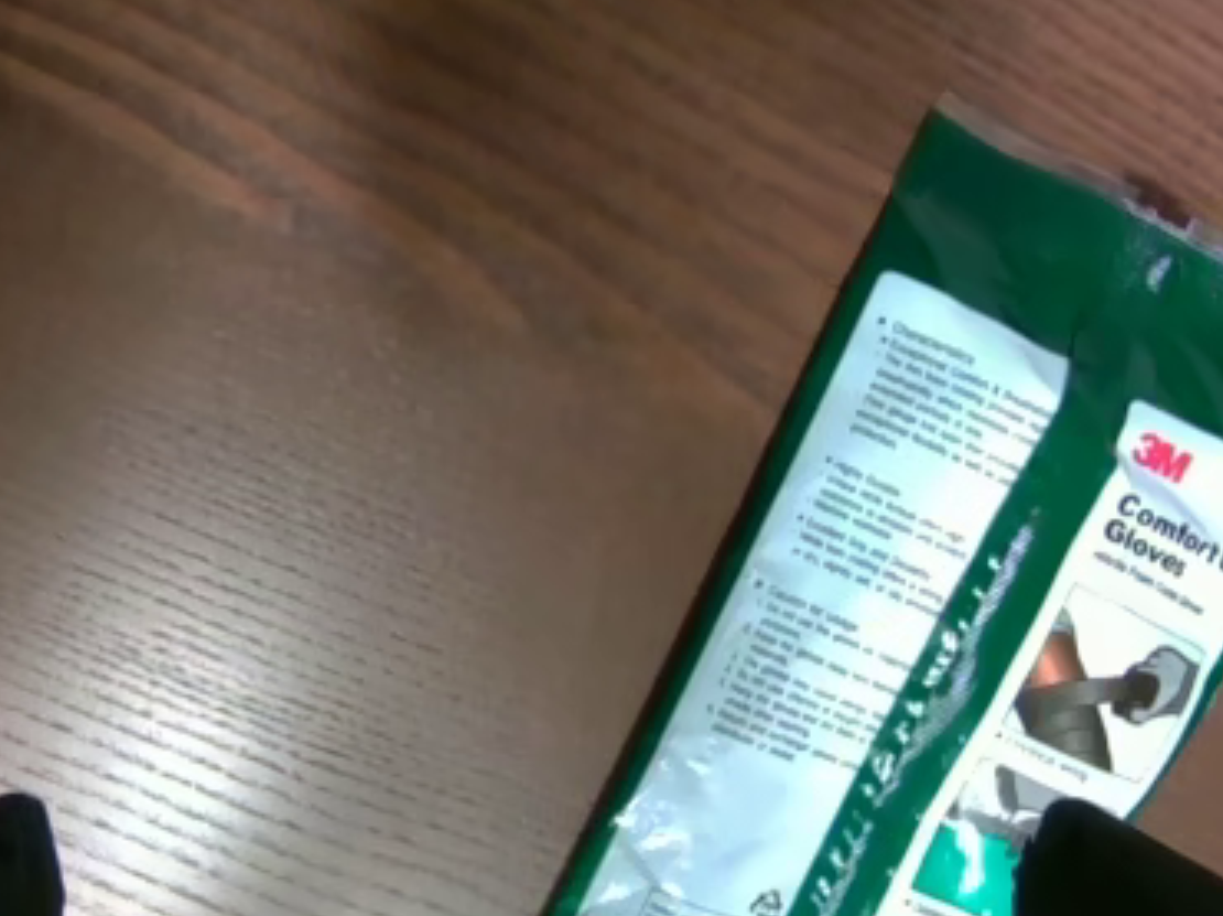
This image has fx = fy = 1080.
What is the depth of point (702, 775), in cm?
26.0
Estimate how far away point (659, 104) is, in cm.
24.8
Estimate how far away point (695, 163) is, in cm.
25.1
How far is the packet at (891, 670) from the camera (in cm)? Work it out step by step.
True size ≈ 12.6 cm
Edge pixels: (707, 578), (1142, 796)
Apparent size = √((1142 − 707)² + (796 − 578)²) = 487 px
Depth = focal length × true size ÷ apparent size = 1080 × 12.6 ÷ 487 = 27.9 cm
